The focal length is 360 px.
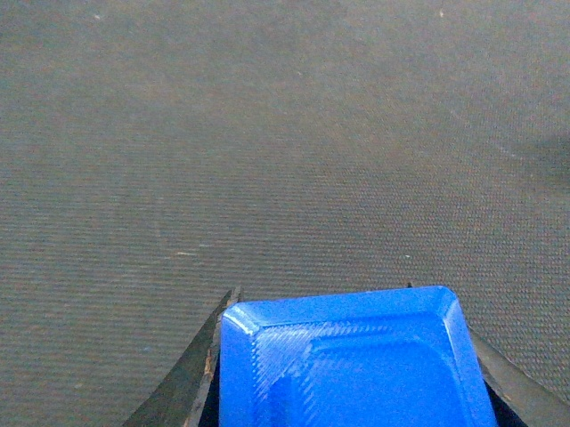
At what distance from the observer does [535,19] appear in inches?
11.14

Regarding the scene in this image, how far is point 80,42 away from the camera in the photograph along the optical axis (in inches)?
10.72

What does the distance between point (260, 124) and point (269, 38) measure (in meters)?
0.10

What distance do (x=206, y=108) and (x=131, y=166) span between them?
0.198 ft

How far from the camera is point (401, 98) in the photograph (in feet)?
0.75

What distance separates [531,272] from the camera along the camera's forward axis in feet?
0.52

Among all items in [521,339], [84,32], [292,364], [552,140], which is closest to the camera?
[292,364]

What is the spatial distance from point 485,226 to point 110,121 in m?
0.22

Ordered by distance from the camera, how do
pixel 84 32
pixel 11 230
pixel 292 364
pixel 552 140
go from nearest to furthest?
pixel 292 364, pixel 11 230, pixel 552 140, pixel 84 32

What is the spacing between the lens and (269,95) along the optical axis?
0.762ft

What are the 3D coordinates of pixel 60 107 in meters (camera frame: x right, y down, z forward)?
(-0.150, -0.074, 0.229)

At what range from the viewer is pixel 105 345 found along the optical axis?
14.6cm

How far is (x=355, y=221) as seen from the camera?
17.6cm

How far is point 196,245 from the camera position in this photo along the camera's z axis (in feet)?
0.56

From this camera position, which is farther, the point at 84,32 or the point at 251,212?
the point at 84,32

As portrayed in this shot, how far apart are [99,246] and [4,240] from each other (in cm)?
4.8

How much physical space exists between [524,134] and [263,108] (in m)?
0.15

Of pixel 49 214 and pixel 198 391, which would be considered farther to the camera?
pixel 49 214

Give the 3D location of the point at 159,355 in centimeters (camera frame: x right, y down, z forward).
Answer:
(-5.4, 5.3, 14.4)

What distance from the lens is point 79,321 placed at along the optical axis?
151mm

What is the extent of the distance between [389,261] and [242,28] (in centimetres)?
22.3

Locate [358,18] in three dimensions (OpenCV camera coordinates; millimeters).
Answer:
(51, -165, 287)

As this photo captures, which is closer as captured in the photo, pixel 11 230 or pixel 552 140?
pixel 11 230
